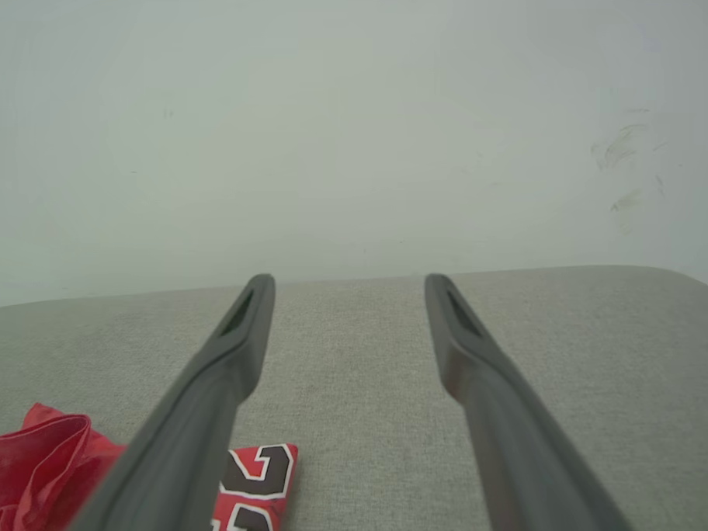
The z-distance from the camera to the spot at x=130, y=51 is 621 millimetres.
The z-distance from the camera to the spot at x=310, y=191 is 685 millimetres.
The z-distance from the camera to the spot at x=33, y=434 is 195 millimetres.
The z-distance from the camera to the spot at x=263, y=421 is 287 millimetres.
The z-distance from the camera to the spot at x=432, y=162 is 640 millimetres.
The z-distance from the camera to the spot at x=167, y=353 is 387 millimetres.
